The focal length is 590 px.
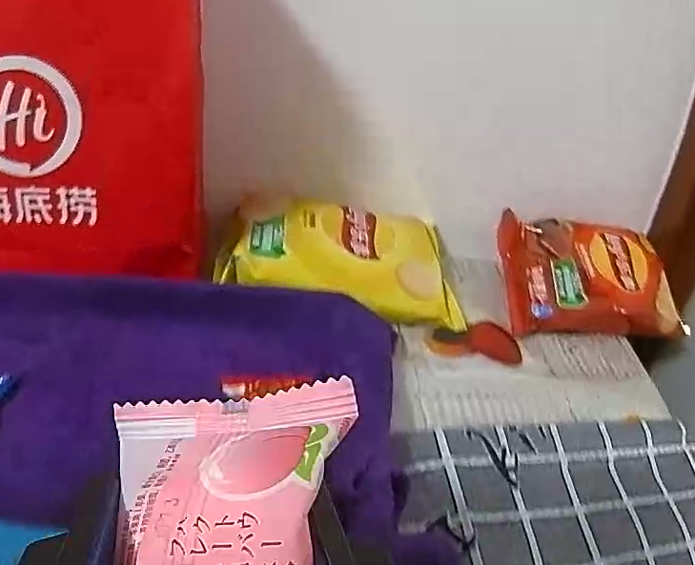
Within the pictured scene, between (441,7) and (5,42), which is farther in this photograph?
(441,7)

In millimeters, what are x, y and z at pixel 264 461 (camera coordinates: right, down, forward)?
(-15, 33, 104)

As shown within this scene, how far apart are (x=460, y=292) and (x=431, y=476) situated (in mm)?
214

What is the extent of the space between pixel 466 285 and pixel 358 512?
0.290 m

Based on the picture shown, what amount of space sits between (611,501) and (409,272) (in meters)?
0.223

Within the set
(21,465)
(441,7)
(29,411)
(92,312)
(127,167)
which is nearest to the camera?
(21,465)

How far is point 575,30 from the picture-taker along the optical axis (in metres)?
0.444

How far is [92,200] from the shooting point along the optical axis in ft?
1.163

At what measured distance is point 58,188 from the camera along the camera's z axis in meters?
0.347

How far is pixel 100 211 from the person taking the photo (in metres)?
0.359

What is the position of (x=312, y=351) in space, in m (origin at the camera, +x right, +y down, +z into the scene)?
(-0.023, 0.045, 0.387)

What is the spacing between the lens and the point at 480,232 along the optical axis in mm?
548

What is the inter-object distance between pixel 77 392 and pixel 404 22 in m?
0.358

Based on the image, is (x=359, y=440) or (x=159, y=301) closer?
(x=359, y=440)

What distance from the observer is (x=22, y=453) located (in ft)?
0.934

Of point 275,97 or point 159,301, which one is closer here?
point 159,301

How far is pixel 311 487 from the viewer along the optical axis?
3.92 inches

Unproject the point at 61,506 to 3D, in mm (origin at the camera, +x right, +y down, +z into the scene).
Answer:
(-145, 117, 263)

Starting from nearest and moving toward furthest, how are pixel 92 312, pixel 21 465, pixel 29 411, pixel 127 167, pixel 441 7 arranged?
pixel 21 465 → pixel 29 411 → pixel 127 167 → pixel 92 312 → pixel 441 7

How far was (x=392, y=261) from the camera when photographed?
0.452m

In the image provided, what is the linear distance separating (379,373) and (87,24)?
27.0 cm

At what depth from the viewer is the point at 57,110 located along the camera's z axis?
0.317m

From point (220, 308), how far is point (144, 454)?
294 millimetres
